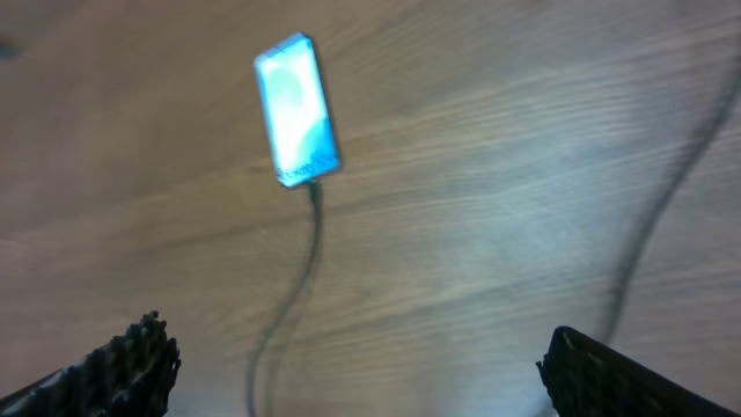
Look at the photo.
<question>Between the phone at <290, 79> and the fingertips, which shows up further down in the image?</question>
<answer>The fingertips.</answer>
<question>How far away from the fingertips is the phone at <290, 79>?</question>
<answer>373 millimeters.</answer>
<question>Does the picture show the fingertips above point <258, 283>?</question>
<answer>No.</answer>
